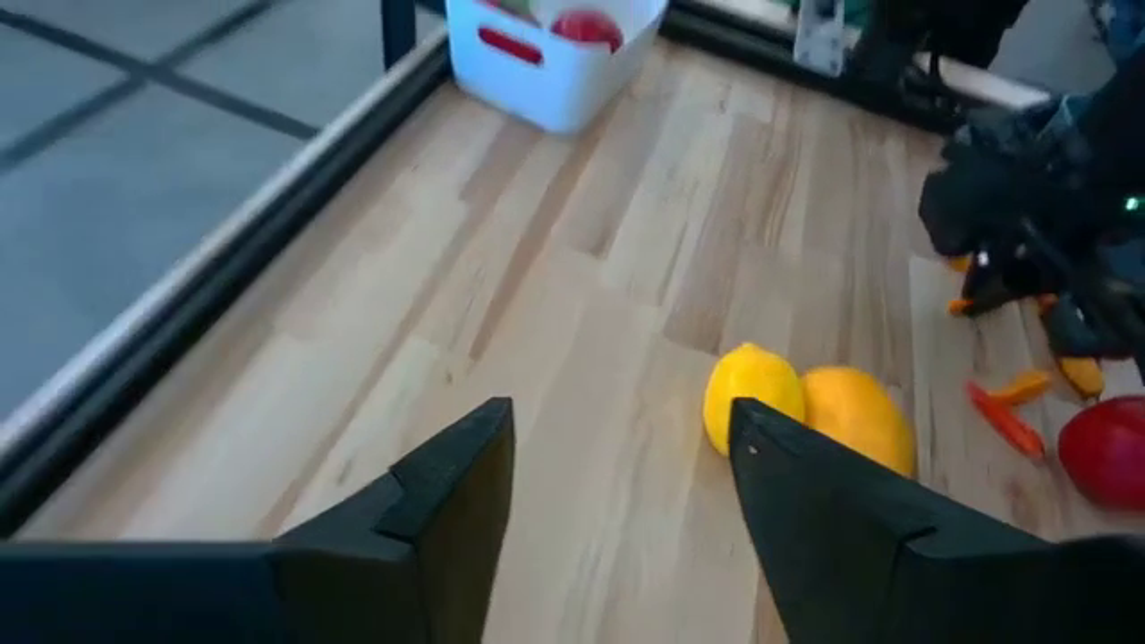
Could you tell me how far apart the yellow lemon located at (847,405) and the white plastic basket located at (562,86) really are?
about 29.9 cm
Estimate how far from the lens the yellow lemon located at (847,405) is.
about 30.1 cm
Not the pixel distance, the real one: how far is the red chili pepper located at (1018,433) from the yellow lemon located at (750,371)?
about 20.0 cm
